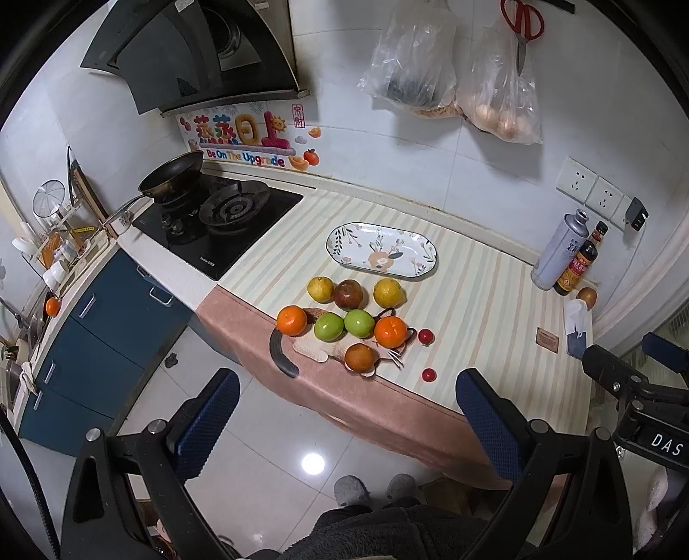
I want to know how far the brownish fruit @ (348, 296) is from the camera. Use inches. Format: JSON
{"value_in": 21.3}

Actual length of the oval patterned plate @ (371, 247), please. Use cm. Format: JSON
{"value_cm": 28.2}

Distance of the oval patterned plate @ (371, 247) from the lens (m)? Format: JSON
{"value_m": 0.674}

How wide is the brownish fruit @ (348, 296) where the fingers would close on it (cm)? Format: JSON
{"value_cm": 6.3}

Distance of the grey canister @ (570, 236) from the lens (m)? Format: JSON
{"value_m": 0.436}

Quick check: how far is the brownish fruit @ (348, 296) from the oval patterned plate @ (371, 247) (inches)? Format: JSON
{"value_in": 7.6}

